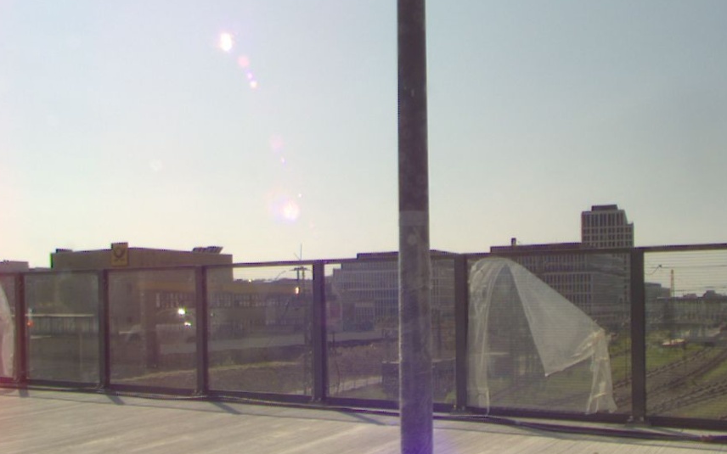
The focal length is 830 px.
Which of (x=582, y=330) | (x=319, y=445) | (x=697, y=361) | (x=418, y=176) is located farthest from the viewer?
(x=582, y=330)

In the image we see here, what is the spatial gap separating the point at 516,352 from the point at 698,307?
6.43 feet

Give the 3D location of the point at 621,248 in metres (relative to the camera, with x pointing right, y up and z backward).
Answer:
(2.73, -0.23, -8.95)

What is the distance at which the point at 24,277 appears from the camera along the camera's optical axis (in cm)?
1391

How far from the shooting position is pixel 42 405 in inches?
431

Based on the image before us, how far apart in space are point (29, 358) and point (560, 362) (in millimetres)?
8987

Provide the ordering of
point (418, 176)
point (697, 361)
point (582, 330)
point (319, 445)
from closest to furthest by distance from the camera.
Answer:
point (418, 176) < point (319, 445) < point (697, 361) < point (582, 330)

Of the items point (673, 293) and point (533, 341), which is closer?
point (673, 293)

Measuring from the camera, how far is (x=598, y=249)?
29.9ft

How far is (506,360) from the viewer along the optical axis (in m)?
9.53

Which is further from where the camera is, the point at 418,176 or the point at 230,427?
the point at 230,427

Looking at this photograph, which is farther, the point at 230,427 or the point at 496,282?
the point at 496,282

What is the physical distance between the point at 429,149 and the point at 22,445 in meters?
5.32

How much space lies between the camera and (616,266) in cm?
899

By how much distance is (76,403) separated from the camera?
1107cm

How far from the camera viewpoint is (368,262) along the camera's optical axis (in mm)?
10499

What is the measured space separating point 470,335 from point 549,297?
1.01m

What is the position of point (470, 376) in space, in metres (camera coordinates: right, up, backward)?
(1.23, -1.66, -9.57)

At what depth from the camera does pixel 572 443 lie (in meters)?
7.76

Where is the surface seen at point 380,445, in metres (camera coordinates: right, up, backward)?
(0.17, -2.01, -7.83)

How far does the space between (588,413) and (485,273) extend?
6.27 ft

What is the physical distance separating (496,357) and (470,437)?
1.61 m

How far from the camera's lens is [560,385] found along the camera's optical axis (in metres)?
9.20
